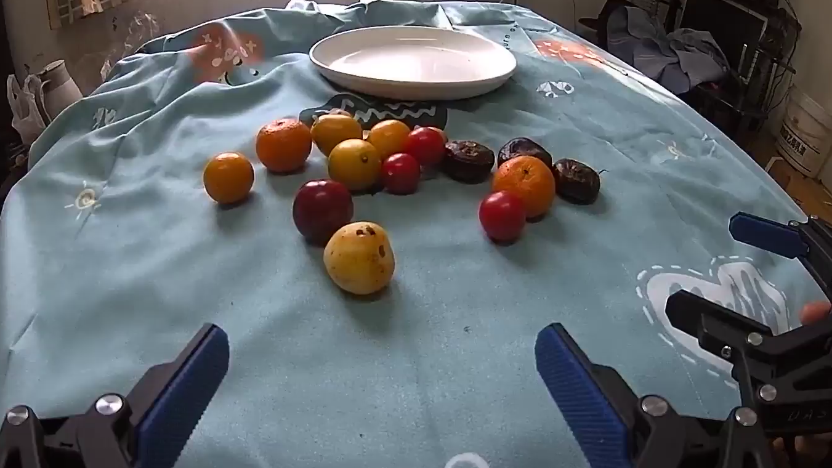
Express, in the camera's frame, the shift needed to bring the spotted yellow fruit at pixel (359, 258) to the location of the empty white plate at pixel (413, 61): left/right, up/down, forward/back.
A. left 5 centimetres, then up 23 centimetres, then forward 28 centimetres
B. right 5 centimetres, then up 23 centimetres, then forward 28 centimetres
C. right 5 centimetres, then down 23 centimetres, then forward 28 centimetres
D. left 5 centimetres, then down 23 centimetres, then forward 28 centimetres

B

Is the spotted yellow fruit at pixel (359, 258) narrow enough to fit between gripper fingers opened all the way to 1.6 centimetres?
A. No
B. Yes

A

